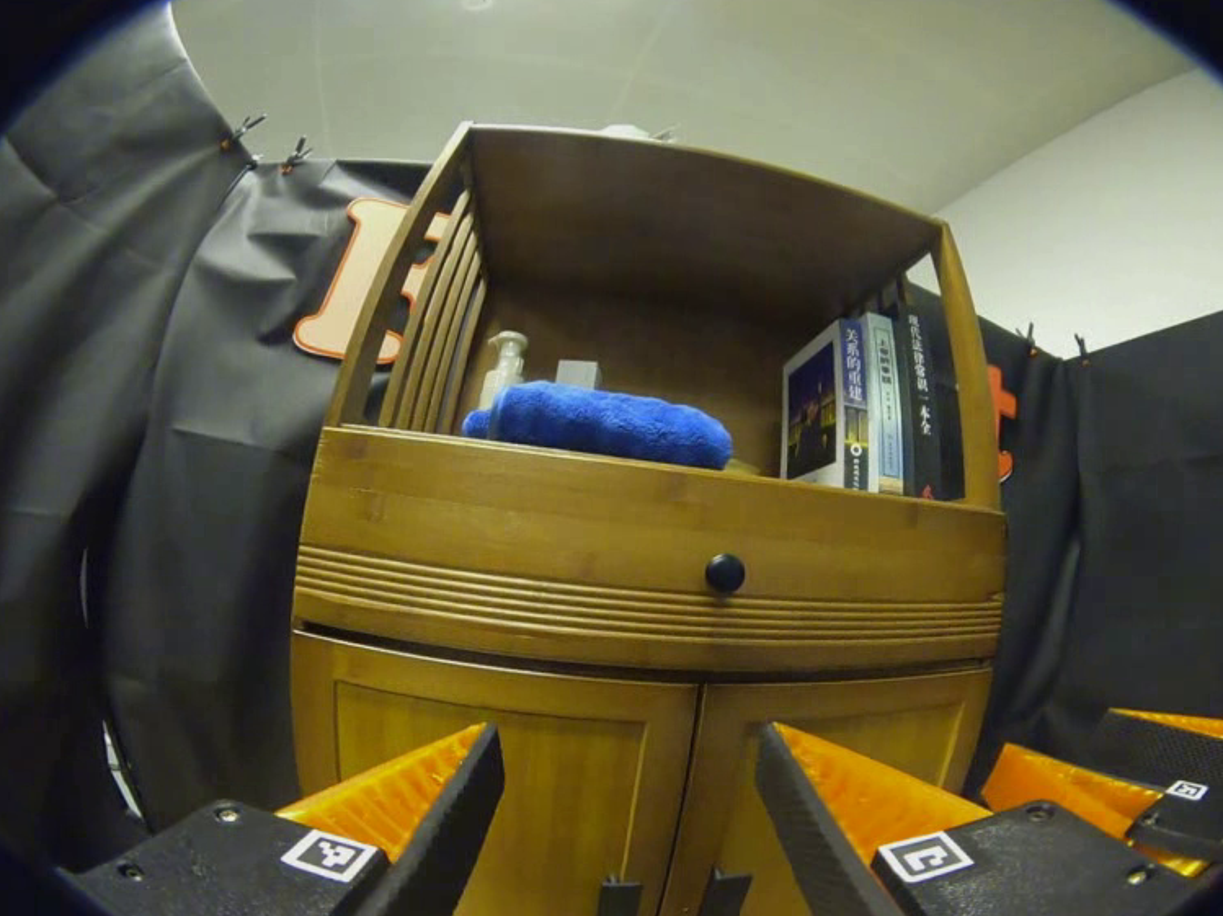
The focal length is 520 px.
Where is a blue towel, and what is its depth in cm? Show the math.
Position in the image: (595, 423)
Endpoints: (488, 406), (731, 440)
Apparent size = √((731 − 488)² + (440 − 406)²) = 245 px
Physical size ≈ 17.3 cm
Distance = focal length × physical size / apparent size = 520 × 17.3 / 245 = 36.7 cm
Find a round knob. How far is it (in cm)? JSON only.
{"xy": [725, 572], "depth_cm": 30.7}
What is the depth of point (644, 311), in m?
0.737
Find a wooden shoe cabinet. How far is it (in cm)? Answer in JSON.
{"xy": [635, 582], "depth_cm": 30.7}
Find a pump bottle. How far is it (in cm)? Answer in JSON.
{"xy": [502, 371], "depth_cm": 57.9}
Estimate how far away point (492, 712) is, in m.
0.289
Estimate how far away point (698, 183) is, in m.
0.498
